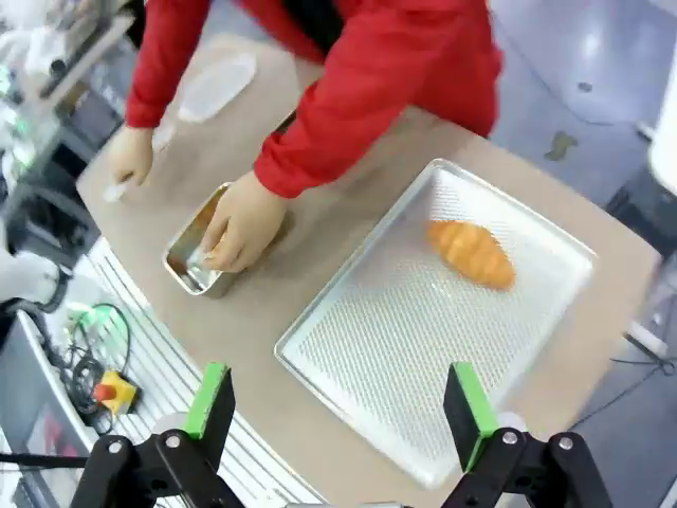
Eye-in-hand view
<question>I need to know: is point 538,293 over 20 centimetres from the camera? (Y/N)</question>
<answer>Y</answer>
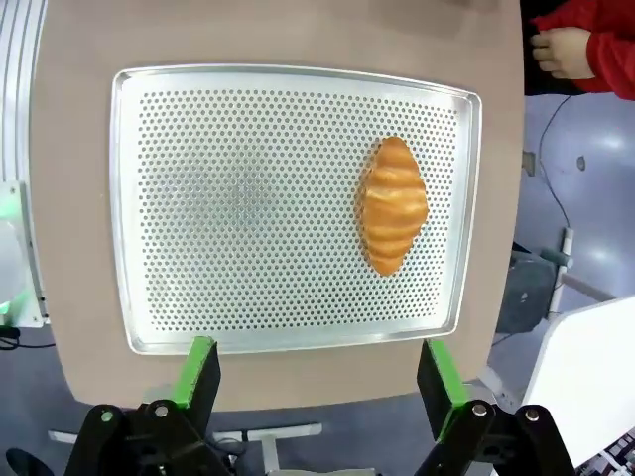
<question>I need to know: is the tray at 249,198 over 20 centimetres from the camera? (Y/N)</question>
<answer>Y</answer>
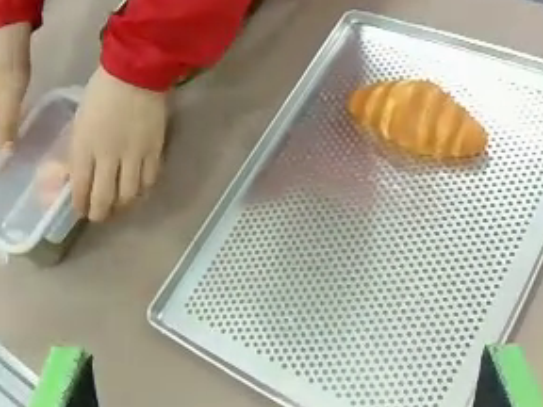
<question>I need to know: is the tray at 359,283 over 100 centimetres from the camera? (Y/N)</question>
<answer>N</answer>
